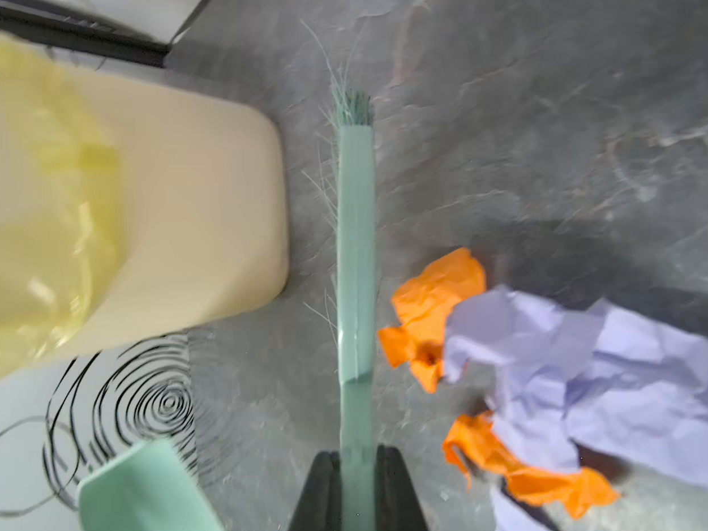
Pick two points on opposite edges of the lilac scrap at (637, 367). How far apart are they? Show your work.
True size ≈ 5.2 cm
Endpoints: (623, 458), (646, 318)
Size in pixels = √((646 − 623)² + (458 − 318)²) = 142 px
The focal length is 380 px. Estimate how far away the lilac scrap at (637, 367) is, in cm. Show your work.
Depth = focal length × true size / size in pixels = 380 × 5.2 / 142 = 13.9 cm
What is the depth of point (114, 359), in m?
0.611
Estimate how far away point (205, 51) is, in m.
0.466
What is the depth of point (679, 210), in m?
0.144
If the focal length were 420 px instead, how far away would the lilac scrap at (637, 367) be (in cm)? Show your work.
Depth = focal length × true size / size in pixels = 420 × 5.2 / 142 = 15.4 cm
